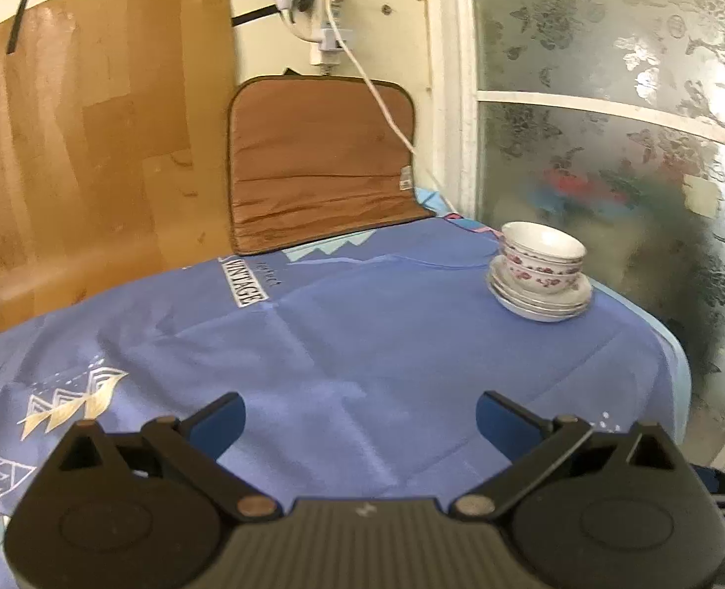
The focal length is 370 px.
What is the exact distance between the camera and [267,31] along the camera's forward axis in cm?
52.2

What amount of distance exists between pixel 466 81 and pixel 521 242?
52.6cm

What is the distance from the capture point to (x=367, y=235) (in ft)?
1.976

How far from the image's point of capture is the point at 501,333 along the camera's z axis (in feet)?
1.112

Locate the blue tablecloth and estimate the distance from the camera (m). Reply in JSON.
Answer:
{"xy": [357, 346], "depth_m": 0.329}

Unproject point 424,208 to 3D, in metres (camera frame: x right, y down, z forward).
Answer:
(0.131, -0.184, 0.766)

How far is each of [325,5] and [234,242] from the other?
0.464 meters

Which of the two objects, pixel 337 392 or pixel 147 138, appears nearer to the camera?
pixel 337 392

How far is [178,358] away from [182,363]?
0.010 m

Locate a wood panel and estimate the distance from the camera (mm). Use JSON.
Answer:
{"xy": [84, 168], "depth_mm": 461}

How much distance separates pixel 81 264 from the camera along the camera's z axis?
1.675 feet

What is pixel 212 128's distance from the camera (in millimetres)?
552

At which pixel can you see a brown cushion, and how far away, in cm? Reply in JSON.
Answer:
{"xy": [322, 163], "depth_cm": 65.8}

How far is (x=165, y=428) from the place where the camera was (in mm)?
82

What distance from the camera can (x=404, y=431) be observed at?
24.4 centimetres

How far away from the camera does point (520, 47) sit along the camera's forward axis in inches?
21.20

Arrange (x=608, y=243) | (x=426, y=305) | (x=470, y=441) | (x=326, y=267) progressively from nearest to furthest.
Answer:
(x=470, y=441)
(x=426, y=305)
(x=326, y=267)
(x=608, y=243)

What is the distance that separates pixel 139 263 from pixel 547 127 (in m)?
0.765

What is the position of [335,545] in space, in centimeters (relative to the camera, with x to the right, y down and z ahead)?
(-0.4, 3.9, 4.7)

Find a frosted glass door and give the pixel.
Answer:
(629,143)

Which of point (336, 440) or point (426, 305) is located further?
point (426, 305)
